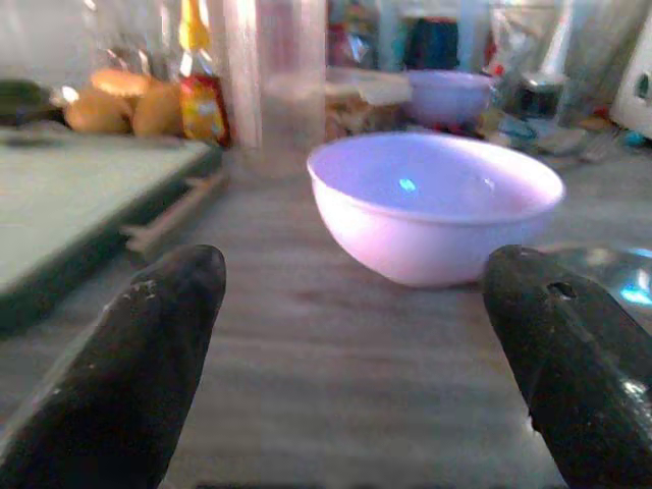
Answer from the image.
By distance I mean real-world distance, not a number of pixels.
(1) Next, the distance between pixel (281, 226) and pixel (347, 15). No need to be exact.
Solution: approximately 459 millimeters
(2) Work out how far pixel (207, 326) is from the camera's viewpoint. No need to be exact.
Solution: approximately 88 millimeters
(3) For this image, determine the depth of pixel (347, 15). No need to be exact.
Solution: approximately 612 millimeters
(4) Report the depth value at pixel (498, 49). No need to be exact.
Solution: approximately 589 millimeters
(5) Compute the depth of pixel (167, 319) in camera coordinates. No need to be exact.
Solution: approximately 68 millimeters
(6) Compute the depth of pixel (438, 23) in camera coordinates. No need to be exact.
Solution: approximately 601 millimeters
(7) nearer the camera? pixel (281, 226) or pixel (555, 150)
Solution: pixel (281, 226)
